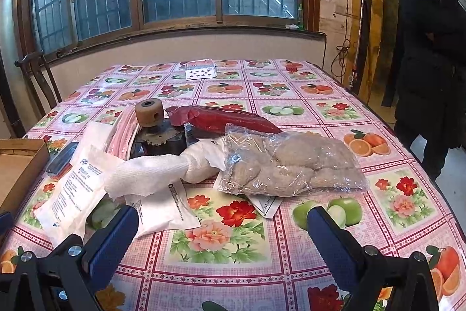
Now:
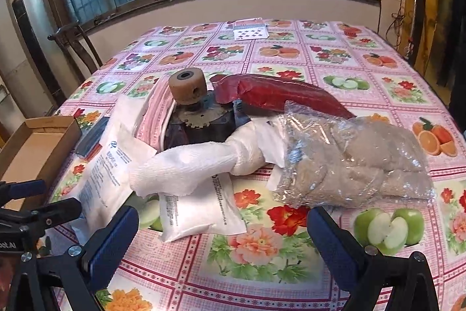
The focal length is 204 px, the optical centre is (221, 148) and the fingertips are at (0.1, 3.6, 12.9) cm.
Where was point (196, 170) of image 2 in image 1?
[158, 172]
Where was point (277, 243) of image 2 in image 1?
[228, 232]
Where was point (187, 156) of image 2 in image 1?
[150, 163]
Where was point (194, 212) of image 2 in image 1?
[155, 213]
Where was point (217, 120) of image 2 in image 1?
[172, 138]
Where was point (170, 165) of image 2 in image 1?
[137, 168]
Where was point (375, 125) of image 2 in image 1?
[303, 137]
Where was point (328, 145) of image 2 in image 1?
[260, 153]
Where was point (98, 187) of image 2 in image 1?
[72, 196]
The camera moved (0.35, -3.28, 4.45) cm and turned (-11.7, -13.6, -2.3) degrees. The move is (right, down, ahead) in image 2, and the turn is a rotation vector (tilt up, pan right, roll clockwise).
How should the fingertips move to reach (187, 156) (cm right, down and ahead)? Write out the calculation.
In image 1: (150, 163)
Lens distortion: small
With the camera's turn undone = (150, 163) rotated by (11.7, 13.6, 2.3) degrees = (201, 119)
Parallax in y = 119 - 156 = -37 px
Pixels from centre = 119 - 148 = -29 px
Depth = (focal length * move down - pixels from centre * move ahead) / parallax = (204 * (-3.28) - (-29) * 4.45) / (-37) = (-669.12 - (-129.05)) / (-37) = -540.07 / (-37) = 14.6 cm
Right of the camera = (x - centre x) * depth / focal length = (187 - 221) * 14.6 / 204 = -2.4 cm
Down from the camera = (y - centre y) * depth / focal length = (156 - 148) * 14.6 / 204 = 0.6 cm
Offset = (right, down, depth) - fingertips = (-2.4, 0.6, 14.6) - (0.1, 3.6, 12.9) = (-2.5, -3.0, 1.7) cm
Would closing now pinch that exact spot? no
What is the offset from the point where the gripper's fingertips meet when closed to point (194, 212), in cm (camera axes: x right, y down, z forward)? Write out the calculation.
In image 1: (155, 213)
Lens distortion: small
With the camera's turn undone = (155, 213) rotated by (11.7, 13.6, 2.3) degrees = (206, 166)
Parallax in y = 166 - 212 = -46 px
Pixels from centre = 166 - 148 = 18 px
Depth = (focal length * move down - pixels from centre * move ahead) / parallax = (204 * (-3.28) - 18 * 4.45) / (-46) = (-669.12 - 80.1) / (-46) = -749.22 / (-46) = 16.3 cm
Right of the camera ≈ -2.3 cm
Down from the camera ≈ 5.3 cm
Offset = (right, down, depth) - fingertips = (-2.3, 5.3, 16.3) - (0.1, 3.6, 12.9) = (-2.4, 1.7, 3.4) cm
Would closing now pinch that exact spot? no
